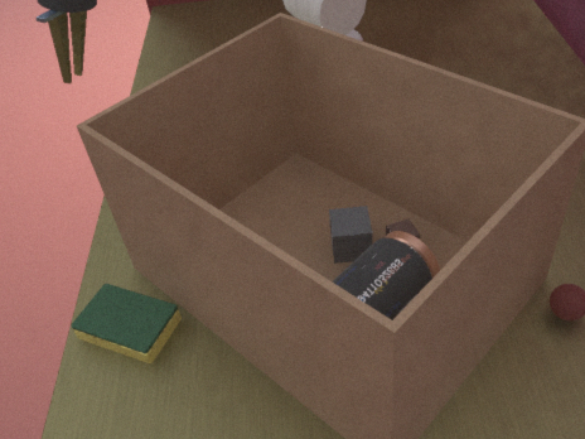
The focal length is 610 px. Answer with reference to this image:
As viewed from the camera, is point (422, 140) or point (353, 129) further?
point (353, 129)

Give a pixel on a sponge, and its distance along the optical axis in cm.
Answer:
(126, 322), 68.5 cm

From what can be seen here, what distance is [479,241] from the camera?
0.461 meters

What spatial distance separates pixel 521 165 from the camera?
62.9 centimetres

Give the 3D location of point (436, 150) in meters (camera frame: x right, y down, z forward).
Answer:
(0.167, -0.079, 0.703)

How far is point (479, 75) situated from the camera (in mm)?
1024

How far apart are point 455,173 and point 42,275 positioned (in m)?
1.648

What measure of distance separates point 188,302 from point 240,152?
0.739 ft

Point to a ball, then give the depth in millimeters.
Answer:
(569, 302), 636 millimeters

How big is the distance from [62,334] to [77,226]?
1.529ft

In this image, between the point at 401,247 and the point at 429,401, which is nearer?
the point at 429,401

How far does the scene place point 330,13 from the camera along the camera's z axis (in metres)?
0.991

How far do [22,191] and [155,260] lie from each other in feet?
6.053

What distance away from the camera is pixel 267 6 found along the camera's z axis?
1.285m

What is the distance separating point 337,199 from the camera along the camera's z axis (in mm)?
830

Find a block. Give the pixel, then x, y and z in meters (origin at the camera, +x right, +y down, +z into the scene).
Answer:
(349, 232), at (0.067, 0.015, 0.717)

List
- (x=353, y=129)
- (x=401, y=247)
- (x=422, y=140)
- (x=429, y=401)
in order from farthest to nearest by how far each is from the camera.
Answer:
(x=353, y=129), (x=422, y=140), (x=401, y=247), (x=429, y=401)

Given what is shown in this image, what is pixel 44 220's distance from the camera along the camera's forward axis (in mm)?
2187

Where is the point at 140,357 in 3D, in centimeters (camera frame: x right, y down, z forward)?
(-16.5, 15.0, 67.0)

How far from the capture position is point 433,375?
52.5 centimetres
